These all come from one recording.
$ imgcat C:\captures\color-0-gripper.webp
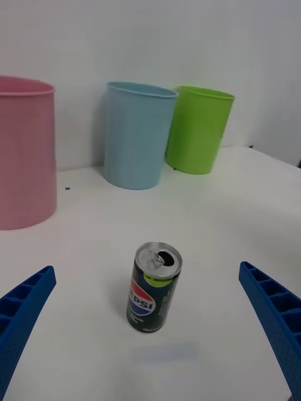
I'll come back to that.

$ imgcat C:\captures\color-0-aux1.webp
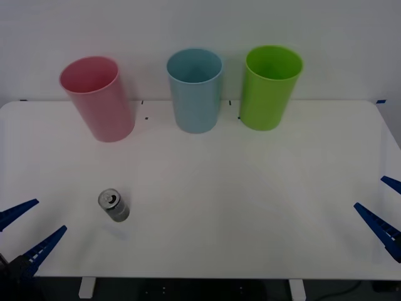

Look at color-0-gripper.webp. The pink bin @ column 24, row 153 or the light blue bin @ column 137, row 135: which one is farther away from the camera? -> light blue bin
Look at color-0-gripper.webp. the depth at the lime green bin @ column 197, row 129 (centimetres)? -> 67.8
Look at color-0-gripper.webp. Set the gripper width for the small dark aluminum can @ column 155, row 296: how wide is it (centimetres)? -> 4.9
